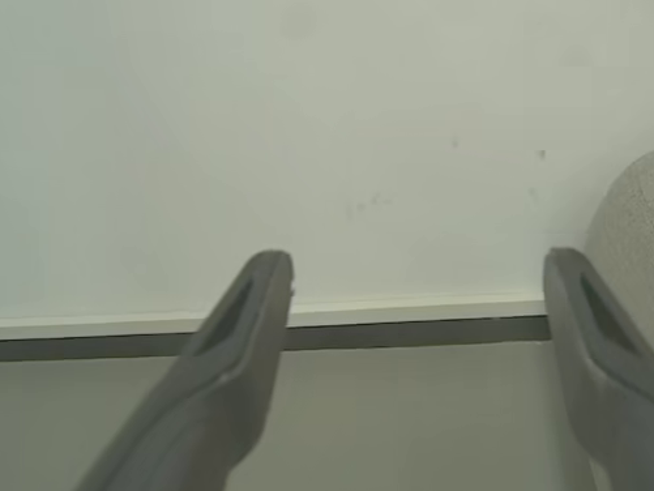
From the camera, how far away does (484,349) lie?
756 millimetres

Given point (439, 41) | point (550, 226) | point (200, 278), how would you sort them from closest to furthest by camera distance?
1. point (439, 41)
2. point (550, 226)
3. point (200, 278)

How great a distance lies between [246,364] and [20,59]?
2.250 ft

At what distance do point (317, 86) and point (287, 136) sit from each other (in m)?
0.06

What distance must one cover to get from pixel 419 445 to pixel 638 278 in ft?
1.19

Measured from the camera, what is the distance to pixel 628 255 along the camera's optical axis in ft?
1.34

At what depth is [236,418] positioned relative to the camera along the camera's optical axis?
91 mm

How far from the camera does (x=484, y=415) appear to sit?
68.3cm

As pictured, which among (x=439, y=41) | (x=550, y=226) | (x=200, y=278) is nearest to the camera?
(x=439, y=41)

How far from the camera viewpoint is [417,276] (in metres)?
0.73

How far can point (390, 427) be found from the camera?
0.70 m

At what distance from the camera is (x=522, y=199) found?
652 mm

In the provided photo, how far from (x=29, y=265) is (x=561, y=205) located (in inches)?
24.96

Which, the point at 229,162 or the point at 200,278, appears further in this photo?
the point at 200,278

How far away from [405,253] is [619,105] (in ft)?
0.92

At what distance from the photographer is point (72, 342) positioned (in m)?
0.89

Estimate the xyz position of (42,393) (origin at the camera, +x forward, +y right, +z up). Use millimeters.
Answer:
(867, -355, -188)

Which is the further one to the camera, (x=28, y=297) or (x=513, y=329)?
(x=28, y=297)

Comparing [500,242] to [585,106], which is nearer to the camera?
[585,106]

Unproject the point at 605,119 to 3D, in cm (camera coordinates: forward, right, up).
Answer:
(58.7, 27.1, 12.5)

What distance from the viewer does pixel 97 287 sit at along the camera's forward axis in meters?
0.83

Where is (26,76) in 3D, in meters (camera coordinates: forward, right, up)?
(0.690, -0.296, 0.169)

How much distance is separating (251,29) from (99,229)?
0.31 meters
